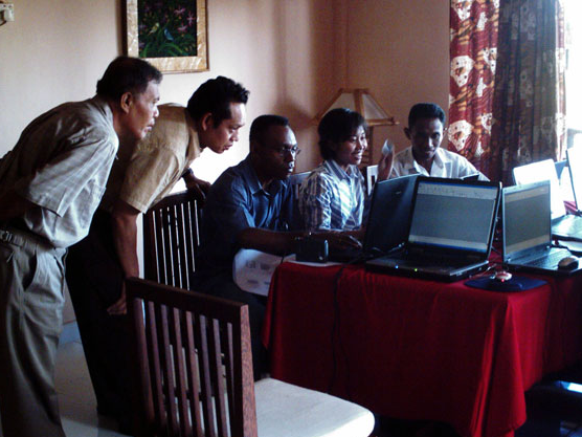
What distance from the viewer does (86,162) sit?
7.14 feet

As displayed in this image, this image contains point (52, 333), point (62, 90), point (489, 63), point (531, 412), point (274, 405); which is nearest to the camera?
point (274, 405)

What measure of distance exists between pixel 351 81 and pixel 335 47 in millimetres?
243

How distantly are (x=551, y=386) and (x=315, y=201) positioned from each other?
45.7 inches

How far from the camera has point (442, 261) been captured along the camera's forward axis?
7.92 feet

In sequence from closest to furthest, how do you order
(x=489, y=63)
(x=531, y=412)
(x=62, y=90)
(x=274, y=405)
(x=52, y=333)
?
(x=274, y=405) → (x=52, y=333) → (x=531, y=412) → (x=62, y=90) → (x=489, y=63)

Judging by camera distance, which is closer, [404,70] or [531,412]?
[531,412]

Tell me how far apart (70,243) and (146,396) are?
0.61 m

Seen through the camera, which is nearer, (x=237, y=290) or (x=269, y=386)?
(x=269, y=386)

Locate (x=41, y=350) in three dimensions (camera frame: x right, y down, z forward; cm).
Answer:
(-75, 40, 232)

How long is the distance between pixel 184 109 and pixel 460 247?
106 centimetres

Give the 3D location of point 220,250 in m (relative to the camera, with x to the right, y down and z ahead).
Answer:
(-0.25, 0.12, 2.75)

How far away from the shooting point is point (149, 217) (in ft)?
9.35

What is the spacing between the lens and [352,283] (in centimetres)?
236

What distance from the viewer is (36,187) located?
211 cm

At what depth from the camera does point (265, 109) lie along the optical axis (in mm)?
4629

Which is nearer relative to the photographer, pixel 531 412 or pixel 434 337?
pixel 434 337

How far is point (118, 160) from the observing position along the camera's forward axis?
8.69 feet

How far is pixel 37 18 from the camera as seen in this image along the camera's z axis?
3530 mm

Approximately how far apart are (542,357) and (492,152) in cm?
223

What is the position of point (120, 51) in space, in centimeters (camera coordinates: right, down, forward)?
(-86, -84, 386)

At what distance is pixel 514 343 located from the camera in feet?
6.80

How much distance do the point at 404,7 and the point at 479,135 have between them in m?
0.97
